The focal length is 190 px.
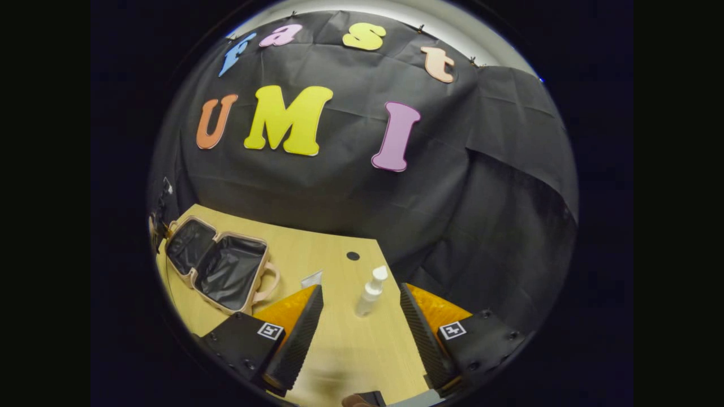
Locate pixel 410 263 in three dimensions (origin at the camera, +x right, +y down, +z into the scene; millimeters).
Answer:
(297, 283, 1031)

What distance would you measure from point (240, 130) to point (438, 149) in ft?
2.83

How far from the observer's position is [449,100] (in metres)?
0.59

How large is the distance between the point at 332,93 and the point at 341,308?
0.84 metres

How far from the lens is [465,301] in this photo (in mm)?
789

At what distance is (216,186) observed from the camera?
25.77 inches

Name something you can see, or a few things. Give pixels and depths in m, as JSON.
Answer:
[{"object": "suitcase", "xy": [221, 262], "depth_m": 0.450}, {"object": "white pump bottle", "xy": [369, 292], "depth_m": 0.396}]

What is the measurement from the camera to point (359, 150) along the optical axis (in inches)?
26.21

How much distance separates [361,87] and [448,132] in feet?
1.44

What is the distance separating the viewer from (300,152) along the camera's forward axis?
2.117ft

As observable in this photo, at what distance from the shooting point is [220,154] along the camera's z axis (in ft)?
1.94

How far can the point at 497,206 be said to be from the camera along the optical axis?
0.69 meters

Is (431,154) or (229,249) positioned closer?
(229,249)

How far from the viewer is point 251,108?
0.53 metres

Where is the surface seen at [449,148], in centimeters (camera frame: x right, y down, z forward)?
(41.6, -37.8, 73.1)

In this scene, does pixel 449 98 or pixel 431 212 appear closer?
pixel 449 98

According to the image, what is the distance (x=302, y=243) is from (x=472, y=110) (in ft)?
3.54

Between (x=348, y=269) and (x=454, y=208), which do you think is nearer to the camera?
(x=348, y=269)
